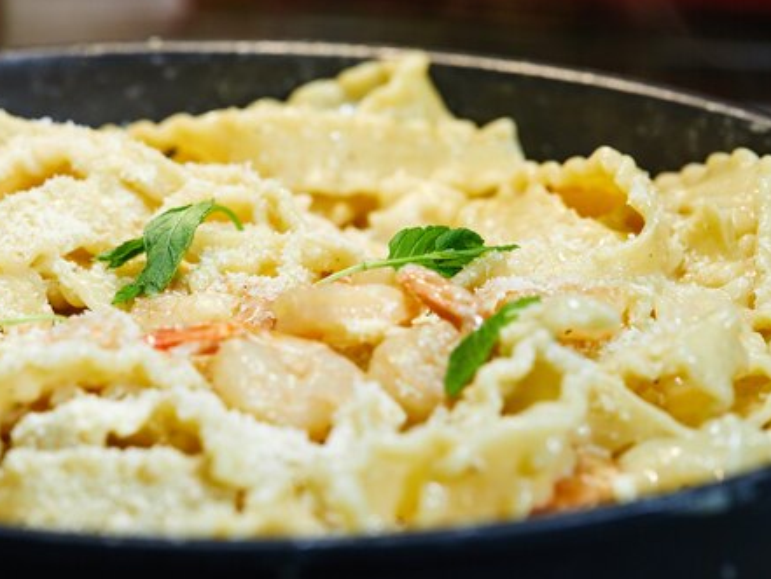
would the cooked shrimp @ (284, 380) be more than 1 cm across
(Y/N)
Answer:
Y
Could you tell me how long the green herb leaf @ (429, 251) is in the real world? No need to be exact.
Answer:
5 cm
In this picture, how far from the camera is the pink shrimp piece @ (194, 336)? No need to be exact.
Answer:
58 cm
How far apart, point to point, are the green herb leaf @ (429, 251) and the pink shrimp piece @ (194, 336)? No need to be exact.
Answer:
8 cm
